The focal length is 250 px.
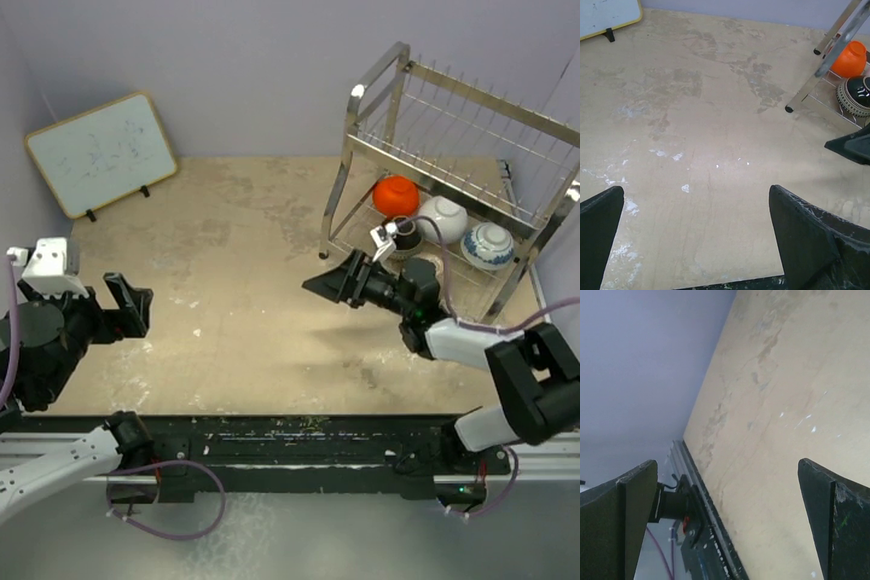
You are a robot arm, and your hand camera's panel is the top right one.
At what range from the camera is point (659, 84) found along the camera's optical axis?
0.582 metres

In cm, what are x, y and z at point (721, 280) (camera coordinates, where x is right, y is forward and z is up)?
(-0.7, 44.0, -24.7)

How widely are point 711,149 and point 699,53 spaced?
0.920 feet

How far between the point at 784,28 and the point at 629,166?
0.642m

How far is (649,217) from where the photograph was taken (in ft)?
1.482

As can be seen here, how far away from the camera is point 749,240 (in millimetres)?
485

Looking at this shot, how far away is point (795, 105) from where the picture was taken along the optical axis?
63.1 cm

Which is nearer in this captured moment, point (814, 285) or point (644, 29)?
point (814, 285)

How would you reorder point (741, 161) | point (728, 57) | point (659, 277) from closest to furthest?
point (659, 277)
point (741, 161)
point (728, 57)

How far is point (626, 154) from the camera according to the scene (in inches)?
19.32

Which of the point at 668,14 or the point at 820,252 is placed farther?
the point at 668,14

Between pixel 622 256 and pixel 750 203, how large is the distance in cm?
26.4

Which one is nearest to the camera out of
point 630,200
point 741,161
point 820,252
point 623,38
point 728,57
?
point 820,252

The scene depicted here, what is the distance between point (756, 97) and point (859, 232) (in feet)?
1.914

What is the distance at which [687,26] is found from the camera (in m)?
0.686

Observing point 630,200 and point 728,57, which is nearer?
point 630,200

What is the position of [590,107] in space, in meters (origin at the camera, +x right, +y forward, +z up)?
(-0.289, 0.511, 0.080)

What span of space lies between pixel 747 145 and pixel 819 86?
311 millimetres

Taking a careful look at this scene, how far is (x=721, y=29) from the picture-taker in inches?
28.20

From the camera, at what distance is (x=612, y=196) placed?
0.423ft

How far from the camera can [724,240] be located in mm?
472

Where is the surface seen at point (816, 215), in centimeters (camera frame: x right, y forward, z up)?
(3.5, 9.5, -2.7)

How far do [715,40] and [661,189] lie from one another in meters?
0.448
